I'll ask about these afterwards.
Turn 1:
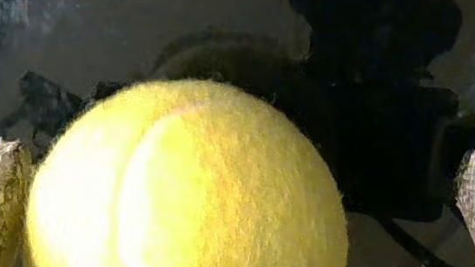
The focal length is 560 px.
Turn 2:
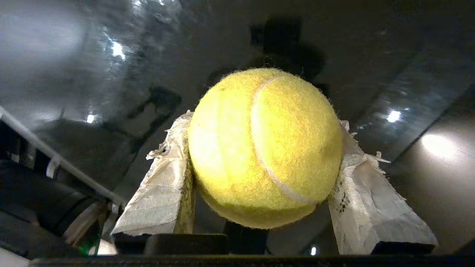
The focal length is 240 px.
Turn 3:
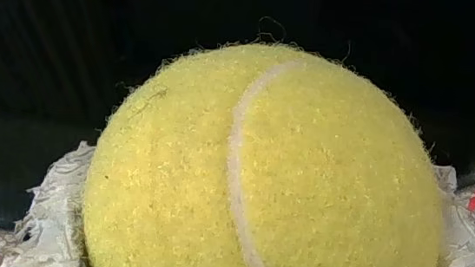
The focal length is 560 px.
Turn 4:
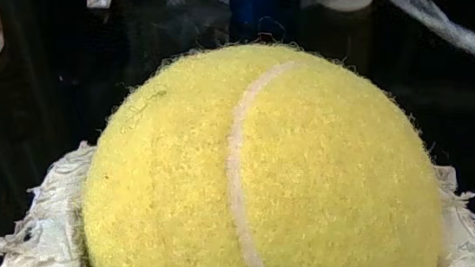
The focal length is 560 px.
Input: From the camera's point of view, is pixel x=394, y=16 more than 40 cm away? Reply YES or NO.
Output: YES
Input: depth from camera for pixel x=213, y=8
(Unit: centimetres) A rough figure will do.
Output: 55
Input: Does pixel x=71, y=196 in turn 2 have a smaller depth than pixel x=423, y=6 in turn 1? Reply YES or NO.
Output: NO
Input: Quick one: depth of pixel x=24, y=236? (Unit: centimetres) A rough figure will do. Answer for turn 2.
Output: 27
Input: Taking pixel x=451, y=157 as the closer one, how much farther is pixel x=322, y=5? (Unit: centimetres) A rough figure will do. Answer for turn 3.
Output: 5
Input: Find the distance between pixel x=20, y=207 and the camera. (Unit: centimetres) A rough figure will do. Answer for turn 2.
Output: 31
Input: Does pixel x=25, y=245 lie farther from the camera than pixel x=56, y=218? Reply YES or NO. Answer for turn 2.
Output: NO
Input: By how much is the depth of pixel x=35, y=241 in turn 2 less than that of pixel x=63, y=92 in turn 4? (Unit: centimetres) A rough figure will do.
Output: 19
